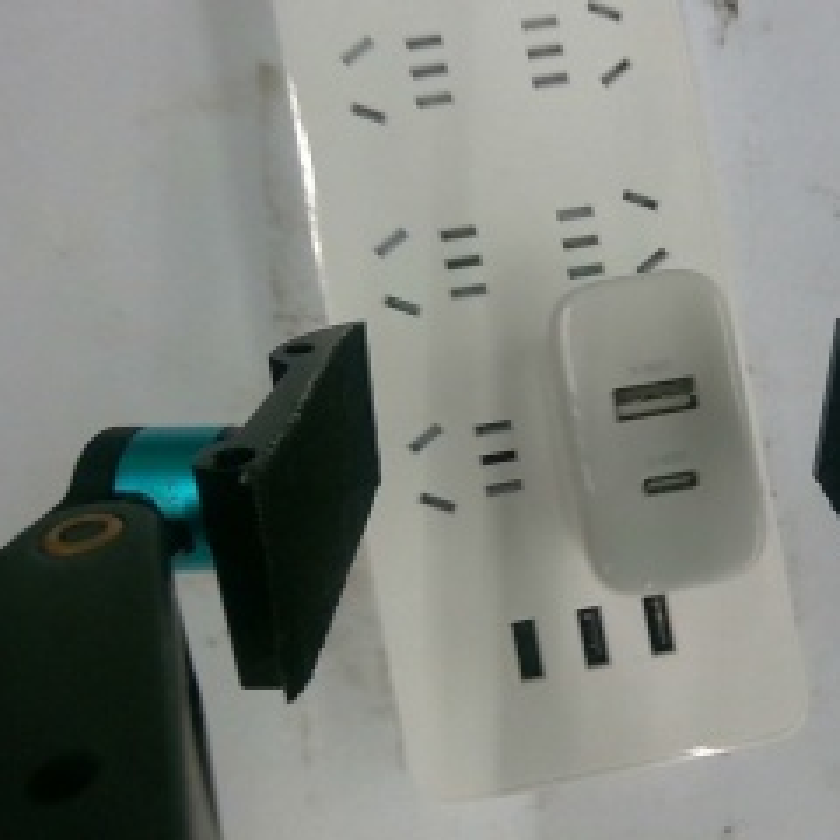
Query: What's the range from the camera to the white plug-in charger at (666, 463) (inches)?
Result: Looks like 4.4 inches.
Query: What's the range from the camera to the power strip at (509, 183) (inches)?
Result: Looks like 6.4 inches.
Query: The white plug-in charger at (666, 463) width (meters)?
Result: About 0.026 meters.
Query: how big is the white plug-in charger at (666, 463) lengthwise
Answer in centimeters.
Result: Somewhere around 4.7 centimeters.
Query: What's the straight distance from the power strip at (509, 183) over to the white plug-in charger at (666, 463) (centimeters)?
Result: It's about 8.0 centimeters.
